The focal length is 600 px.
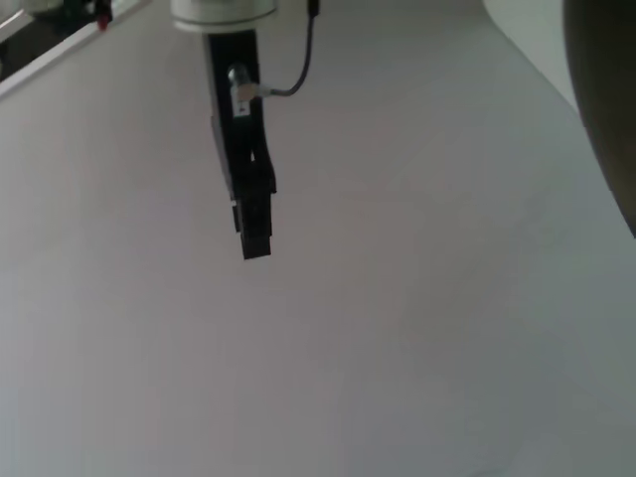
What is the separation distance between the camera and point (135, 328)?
546 millimetres

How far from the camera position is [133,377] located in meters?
0.53

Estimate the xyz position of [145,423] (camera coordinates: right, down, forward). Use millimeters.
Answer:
(-140, 155, 515)

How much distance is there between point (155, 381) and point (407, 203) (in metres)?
0.27

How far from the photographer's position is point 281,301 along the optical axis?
0.52 meters

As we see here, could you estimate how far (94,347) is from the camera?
0.55m

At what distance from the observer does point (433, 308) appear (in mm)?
491

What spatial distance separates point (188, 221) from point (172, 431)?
0.19 m

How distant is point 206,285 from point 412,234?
0.19 meters

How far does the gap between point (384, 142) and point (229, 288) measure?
0.19 metres

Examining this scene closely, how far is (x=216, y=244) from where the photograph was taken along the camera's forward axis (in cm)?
55.5

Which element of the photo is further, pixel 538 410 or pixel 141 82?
pixel 141 82

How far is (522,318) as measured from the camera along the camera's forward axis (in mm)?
482

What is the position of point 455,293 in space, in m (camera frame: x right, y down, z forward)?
(0.117, 0.043, 0.491)

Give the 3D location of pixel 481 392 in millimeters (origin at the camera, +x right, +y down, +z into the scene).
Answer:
(131, 117, 471)

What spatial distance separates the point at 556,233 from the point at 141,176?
0.38 m

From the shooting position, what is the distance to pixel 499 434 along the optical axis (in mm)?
457

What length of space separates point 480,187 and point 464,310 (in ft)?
0.35

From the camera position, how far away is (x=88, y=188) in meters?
0.61
